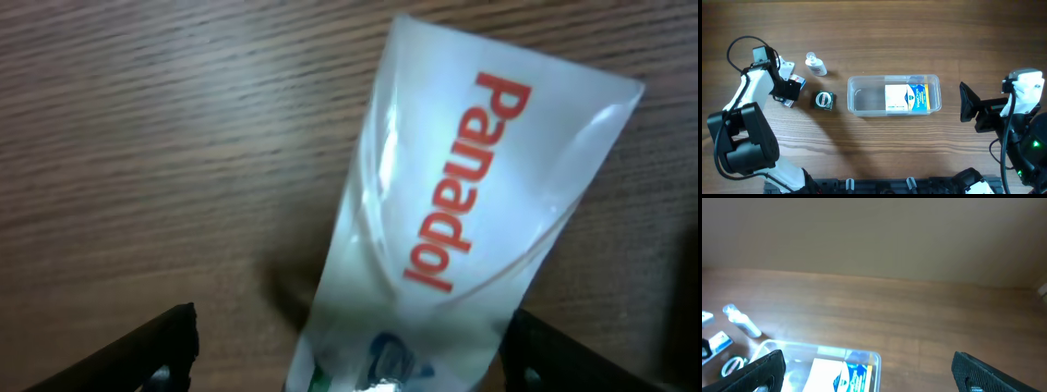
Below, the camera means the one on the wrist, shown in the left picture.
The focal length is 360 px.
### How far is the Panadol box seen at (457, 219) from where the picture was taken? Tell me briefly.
Estimated at 0.08 metres.

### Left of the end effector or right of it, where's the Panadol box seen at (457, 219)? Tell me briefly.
Easy: right.

